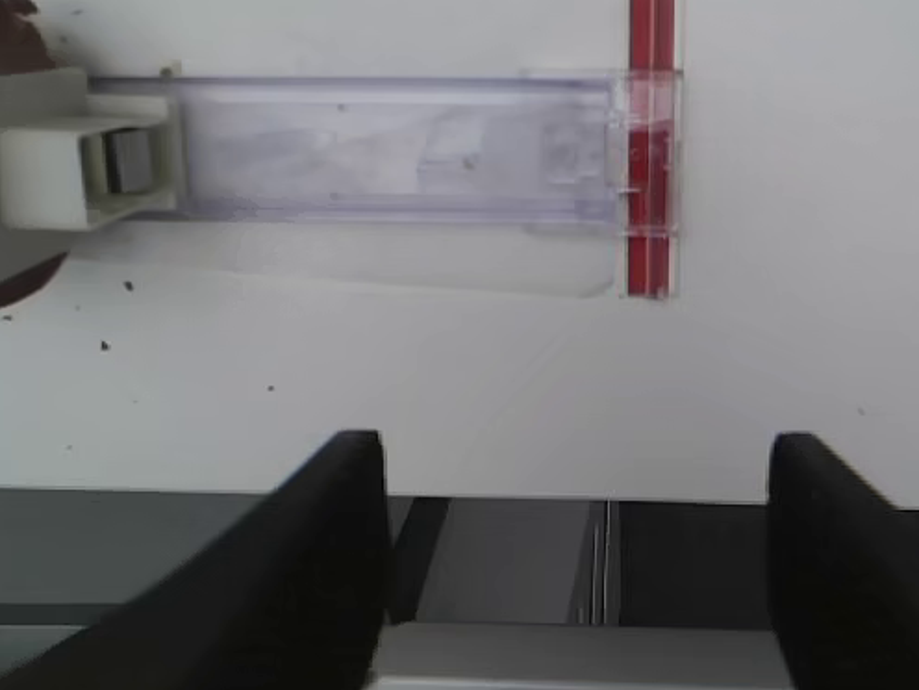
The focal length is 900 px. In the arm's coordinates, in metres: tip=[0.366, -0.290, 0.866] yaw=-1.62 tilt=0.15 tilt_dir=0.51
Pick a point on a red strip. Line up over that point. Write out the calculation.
Red strip: pixel (642, 199)
Spot straight below the gripper: (609, 285)
Gap right in the image ≈ 0.007 m
Gap up in the image ≈ 0.021 m
Image right, in the arm's axes = (cos(yaw), sin(yaw)) = (cos(-1.62), sin(-1.62)) = (-0.049, -0.999)
Image up, in the arm's axes = (-sin(yaw), cos(yaw)) = (0.999, -0.049)
Move = gap right * image right + gap up * image up = 0.007 * (-0.049, -0.999) + 0.021 * (0.999, -0.049) = (0.021, -0.008) m
New position = tip + move = (0.366, -0.290) + (0.021, -0.008) = (0.387, -0.298) m
Distance to move = sqrt(0.021^2 + (-0.008)^2) = 0.022 m
Already lined up (within 0.02 m)? 0.022 >= 0.02, so no
